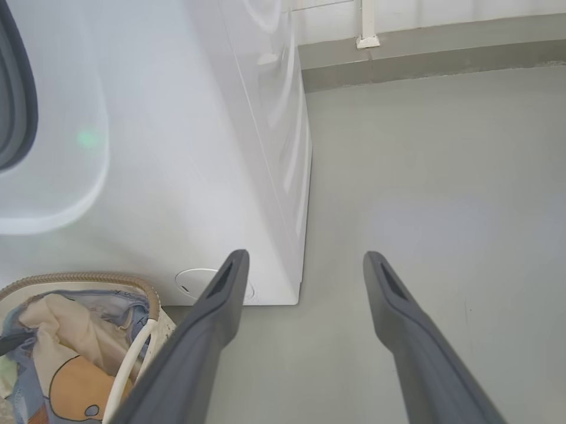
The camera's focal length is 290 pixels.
distance from camera to the point at (22, 56)?
=> 200 mm
Which object lies further away from the lens, the point at (144, 143) or the point at (506, 333)?
=> The point at (506, 333)
Compared with the point at (468, 106), is the point at (55, 70) closer to the camera? (yes/no)
=> Yes
What's the distance to the point at (174, 109) from the camera position?
=> 197 mm
Depth to the point at (349, 60), please.
=> 812 mm
